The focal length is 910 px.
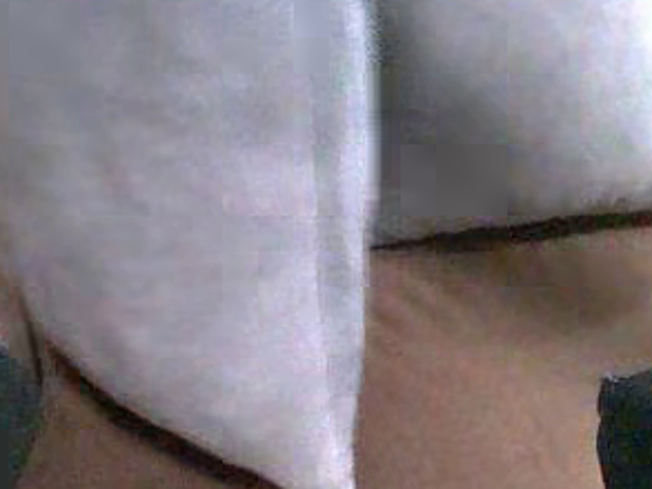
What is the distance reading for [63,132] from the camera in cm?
35.6

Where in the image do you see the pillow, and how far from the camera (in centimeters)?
(179, 125), 35.4 centimeters

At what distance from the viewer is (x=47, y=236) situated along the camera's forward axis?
38.3cm

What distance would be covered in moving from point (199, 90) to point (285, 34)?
0.038 m

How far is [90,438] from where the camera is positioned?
0.530 m

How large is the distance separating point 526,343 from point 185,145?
29.7 centimetres

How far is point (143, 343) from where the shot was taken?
0.403 meters

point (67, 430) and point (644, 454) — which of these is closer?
point (644, 454)

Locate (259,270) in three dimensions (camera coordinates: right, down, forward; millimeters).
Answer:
(-29, 11, 390)

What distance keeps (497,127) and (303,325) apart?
203 millimetres

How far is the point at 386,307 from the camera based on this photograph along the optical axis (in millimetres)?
573

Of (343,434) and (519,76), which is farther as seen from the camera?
(519,76)

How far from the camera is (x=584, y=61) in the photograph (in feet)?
1.769

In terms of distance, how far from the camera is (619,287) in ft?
2.007

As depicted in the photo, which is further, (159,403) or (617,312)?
(617,312)

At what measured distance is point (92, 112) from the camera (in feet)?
1.151

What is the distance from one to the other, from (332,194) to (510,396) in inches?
9.05

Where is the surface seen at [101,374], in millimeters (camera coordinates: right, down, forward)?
(-107, 62, 421)
